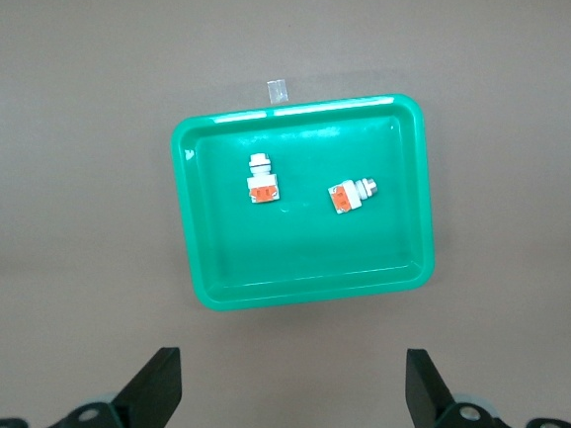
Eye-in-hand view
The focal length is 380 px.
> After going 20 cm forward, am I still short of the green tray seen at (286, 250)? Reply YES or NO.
YES
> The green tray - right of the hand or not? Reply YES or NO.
NO
